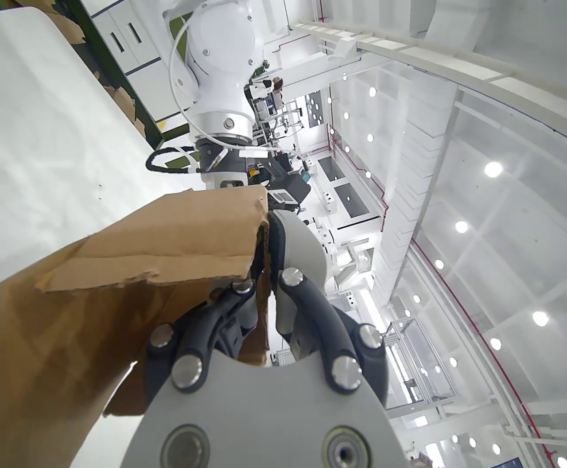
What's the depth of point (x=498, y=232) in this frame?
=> 125.6 in.
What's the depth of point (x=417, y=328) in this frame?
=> 121.1 in.
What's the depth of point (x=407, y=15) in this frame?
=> 118.8 in.
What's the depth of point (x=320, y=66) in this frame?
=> 177.9 in.
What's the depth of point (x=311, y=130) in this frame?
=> 260.9 in.
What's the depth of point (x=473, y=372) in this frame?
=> 167.9 in.
